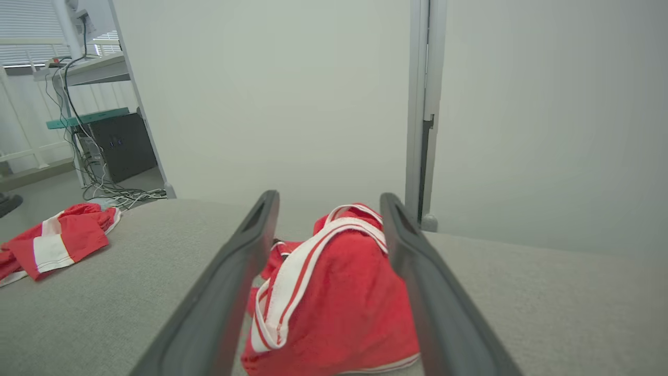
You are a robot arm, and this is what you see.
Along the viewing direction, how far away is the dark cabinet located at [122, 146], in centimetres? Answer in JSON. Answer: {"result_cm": 181.1}
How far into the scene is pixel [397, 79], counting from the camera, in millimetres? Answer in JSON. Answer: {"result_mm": 569}
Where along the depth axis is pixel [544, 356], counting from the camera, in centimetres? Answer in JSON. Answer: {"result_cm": 20.2}
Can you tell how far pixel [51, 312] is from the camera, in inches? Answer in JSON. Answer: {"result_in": 11.3}
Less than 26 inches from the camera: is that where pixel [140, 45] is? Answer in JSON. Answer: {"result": false}
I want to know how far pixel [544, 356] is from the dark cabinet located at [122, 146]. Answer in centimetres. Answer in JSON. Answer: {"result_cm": 237.9}
